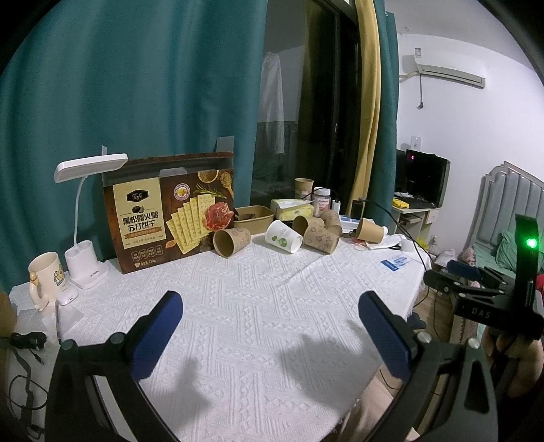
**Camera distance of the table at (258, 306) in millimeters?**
375 mm.

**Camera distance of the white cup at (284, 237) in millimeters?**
549 mm.

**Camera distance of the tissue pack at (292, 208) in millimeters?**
669 mm.

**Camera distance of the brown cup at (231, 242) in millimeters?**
548 mm.

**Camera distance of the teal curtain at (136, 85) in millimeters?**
352 mm.

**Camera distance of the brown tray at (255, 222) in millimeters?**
638 mm.

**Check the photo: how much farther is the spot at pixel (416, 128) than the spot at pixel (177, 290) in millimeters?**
1169 mm.

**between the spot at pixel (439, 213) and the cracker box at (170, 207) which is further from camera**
The spot at pixel (439, 213).

